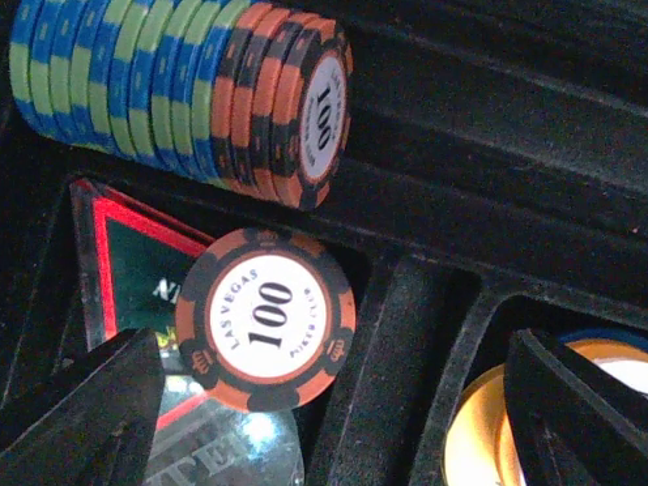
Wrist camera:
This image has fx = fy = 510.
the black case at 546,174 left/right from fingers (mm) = 53 right
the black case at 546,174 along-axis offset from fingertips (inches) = 1.7
